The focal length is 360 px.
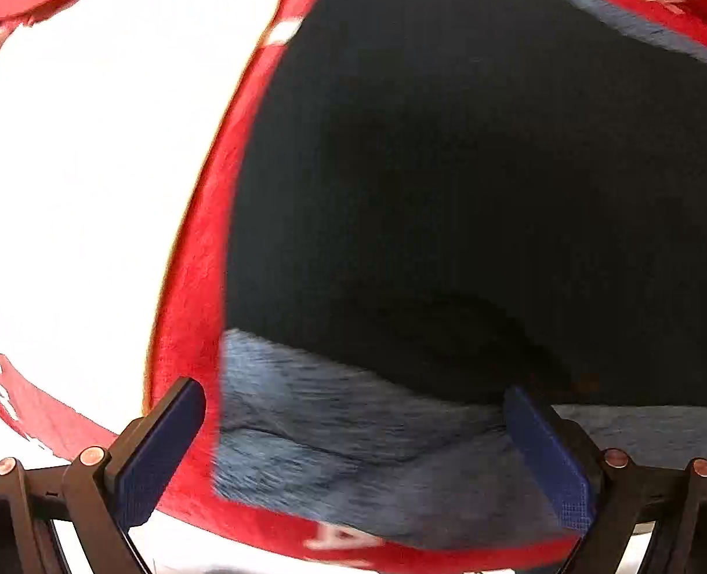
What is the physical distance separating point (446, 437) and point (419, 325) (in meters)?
0.05

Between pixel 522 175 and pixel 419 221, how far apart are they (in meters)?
0.05

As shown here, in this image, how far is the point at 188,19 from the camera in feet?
0.52

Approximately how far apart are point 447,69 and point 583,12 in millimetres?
127

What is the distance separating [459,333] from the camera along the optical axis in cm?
13.5

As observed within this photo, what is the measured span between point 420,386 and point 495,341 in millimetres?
35

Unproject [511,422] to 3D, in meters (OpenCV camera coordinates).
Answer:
(0.052, 0.045, 0.105)

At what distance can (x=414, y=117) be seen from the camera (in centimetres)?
14.4

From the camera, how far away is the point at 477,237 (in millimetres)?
138

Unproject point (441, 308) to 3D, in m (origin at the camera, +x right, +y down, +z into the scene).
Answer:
(0.034, 0.008, 0.136)

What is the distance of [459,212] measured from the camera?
0.457 ft

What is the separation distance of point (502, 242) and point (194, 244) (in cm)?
13.1

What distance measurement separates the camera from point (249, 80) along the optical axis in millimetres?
151

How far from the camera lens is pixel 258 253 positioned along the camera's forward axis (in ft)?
0.46

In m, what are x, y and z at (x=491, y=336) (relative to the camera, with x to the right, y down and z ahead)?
(0.055, 0.020, 0.135)

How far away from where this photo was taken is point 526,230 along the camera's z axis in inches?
5.45

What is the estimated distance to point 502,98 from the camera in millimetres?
144

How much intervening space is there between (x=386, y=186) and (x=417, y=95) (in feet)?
0.16
